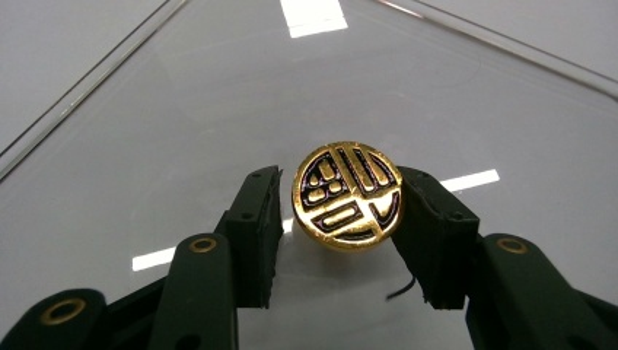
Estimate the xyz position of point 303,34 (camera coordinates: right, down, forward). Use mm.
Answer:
(-3, -74, 165)

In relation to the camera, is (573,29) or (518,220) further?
(573,29)

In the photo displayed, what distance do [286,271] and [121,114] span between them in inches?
4.05

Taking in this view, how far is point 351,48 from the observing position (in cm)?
16.3

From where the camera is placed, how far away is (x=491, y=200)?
0.133m

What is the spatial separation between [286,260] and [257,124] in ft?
0.203

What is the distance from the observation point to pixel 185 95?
14.8cm

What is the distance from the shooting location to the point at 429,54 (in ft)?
0.534

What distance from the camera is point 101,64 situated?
0.509ft

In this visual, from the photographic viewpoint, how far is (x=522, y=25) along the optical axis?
0.568 ft

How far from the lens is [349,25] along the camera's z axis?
169 mm

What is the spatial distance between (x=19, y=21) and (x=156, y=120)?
103 mm

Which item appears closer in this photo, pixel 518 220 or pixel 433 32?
pixel 518 220

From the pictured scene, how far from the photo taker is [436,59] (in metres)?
0.162

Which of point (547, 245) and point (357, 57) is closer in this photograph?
point (547, 245)

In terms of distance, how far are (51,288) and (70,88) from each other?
3.57 inches

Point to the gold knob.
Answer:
[349, 196]

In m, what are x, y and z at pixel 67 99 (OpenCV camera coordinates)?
(-0.113, -0.035, 0.146)
